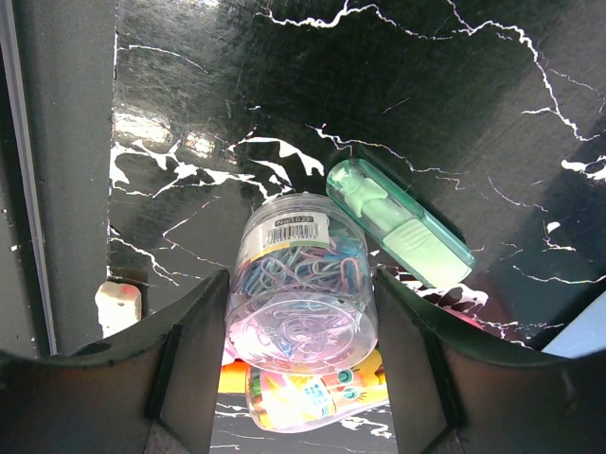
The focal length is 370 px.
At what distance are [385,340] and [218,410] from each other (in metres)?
0.229

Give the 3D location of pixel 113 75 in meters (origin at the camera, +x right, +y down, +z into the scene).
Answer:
(-0.069, -0.056, 0.131)

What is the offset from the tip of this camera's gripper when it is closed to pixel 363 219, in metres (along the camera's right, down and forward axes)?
(0.026, -0.024, 0.010)

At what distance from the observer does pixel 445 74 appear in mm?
129

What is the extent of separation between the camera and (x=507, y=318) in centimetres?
21.8

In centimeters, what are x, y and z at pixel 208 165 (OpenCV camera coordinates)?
(-4.1, -2.7, 15.3)

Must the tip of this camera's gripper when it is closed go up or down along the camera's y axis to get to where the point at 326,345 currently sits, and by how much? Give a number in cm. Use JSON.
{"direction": "down", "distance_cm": 1.9}

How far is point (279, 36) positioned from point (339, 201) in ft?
0.216

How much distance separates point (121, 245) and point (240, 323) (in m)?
0.098

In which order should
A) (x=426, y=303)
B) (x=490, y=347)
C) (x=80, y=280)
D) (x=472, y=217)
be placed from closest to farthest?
(x=490, y=347)
(x=426, y=303)
(x=472, y=217)
(x=80, y=280)

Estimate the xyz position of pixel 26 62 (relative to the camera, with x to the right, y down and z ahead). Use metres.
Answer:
(-0.101, -0.061, 0.133)

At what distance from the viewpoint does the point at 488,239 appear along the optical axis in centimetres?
17.8

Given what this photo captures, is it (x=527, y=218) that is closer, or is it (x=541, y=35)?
(x=541, y=35)

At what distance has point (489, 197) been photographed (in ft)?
0.533

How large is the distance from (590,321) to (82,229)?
277mm

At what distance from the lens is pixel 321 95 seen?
0.134 meters

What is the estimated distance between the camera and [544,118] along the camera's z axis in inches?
5.47

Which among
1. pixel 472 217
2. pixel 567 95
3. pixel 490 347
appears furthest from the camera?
pixel 472 217

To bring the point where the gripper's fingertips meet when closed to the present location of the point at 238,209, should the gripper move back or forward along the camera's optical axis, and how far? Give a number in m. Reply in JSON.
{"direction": "forward", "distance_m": 0.019}

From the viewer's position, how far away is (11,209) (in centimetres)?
17.0

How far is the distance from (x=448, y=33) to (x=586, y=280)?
158 millimetres

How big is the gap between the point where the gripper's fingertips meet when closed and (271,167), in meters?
0.048

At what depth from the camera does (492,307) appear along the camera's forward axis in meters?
0.212

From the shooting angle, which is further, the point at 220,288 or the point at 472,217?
the point at 472,217

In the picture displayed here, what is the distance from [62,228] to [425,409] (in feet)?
0.602

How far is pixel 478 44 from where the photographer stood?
0.402ft
